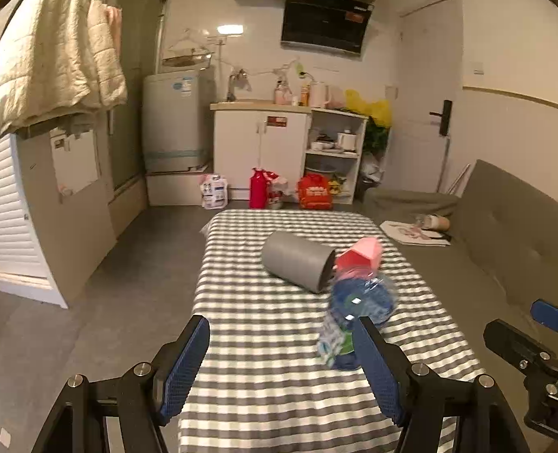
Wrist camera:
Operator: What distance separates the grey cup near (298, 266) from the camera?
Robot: It's 351 mm away.
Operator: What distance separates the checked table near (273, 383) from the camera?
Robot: It's 229 mm away.
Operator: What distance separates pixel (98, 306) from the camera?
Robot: It's 878 mm away.
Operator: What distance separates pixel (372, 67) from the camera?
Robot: It's 1921 mm away.
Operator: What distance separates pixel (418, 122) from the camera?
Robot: It's 1596 mm away.
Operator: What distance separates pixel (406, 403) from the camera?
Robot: It's 54 mm away.
